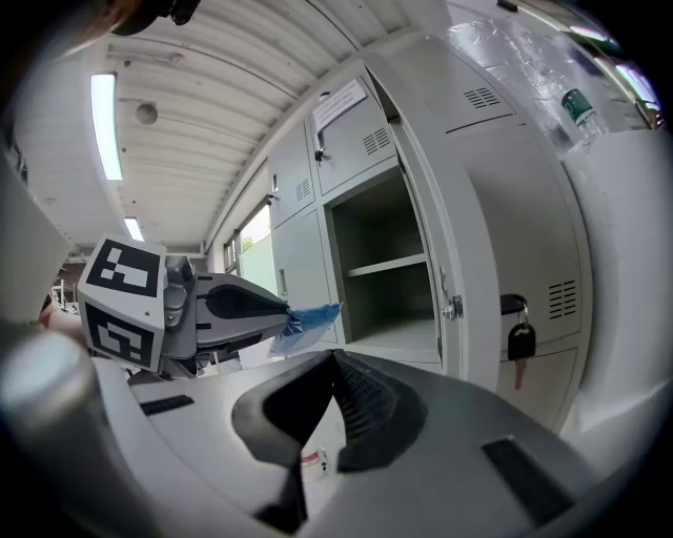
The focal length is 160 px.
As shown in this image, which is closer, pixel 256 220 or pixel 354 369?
pixel 354 369

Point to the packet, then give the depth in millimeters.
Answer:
(307, 318), 192 millimeters

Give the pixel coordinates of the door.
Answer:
(528, 231)

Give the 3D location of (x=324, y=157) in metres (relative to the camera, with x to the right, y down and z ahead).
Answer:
(-0.039, -0.368, 0.453)

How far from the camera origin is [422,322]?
0.486 meters

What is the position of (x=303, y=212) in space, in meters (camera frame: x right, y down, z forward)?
(-0.113, -0.196, 0.518)

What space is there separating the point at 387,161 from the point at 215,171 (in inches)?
102.18

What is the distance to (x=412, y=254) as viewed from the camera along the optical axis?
0.670 meters

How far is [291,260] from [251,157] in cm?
199.4

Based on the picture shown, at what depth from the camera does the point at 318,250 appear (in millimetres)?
479

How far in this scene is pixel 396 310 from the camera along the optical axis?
2.406 ft

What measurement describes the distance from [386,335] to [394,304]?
340 mm

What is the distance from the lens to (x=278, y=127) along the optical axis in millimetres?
1270

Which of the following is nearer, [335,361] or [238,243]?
[335,361]

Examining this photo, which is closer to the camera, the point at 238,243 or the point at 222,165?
the point at 222,165

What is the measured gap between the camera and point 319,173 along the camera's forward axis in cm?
46.9

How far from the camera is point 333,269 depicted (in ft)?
1.463

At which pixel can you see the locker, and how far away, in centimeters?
(391, 263), 39.2 centimeters

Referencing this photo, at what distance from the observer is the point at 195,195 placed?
2.004 m

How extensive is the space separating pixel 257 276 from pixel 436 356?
253.2 cm
